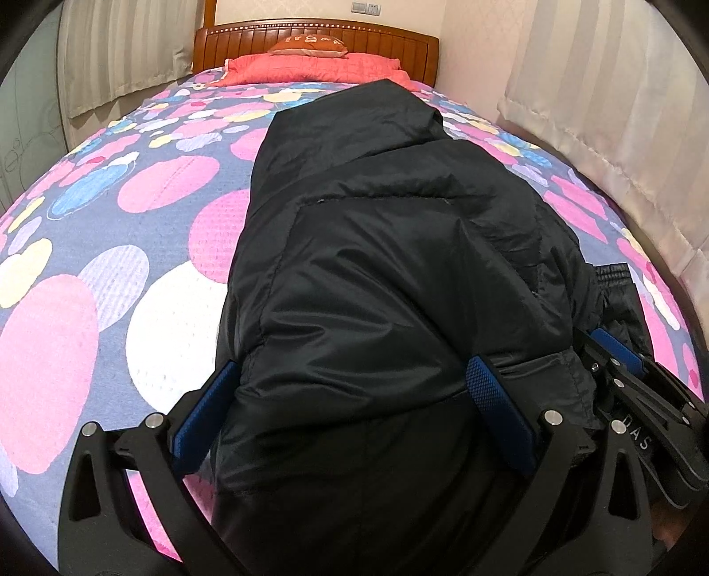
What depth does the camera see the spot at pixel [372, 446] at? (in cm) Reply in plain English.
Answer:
The spot at pixel [372, 446] sits 8.2 cm from the camera.
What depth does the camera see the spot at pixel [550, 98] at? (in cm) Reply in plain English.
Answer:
The spot at pixel [550, 98] sits 48.5 cm from the camera.
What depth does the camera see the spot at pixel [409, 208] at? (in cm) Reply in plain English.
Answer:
The spot at pixel [409, 208] sits 9.7 cm from the camera.
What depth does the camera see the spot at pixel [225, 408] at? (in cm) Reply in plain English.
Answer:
The spot at pixel [225, 408] sits 8.6 cm from the camera.
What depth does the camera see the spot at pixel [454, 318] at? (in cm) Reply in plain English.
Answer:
The spot at pixel [454, 318] sits 9.7 cm from the camera.
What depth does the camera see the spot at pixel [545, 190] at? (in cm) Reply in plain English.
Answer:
The spot at pixel [545, 190] sits 36.7 cm from the camera.
